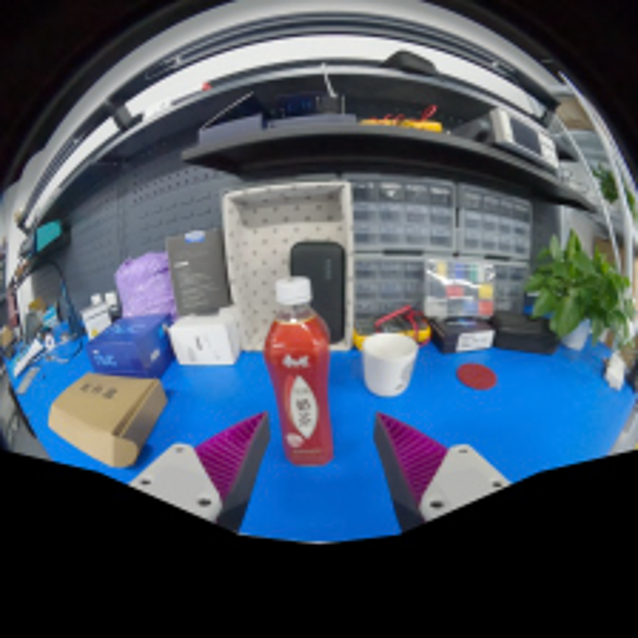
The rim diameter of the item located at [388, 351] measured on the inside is 8 cm.
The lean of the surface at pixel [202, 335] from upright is 0°.
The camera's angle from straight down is 68°.
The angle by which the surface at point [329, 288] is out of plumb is 0°.
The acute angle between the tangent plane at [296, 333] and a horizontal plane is 58°.
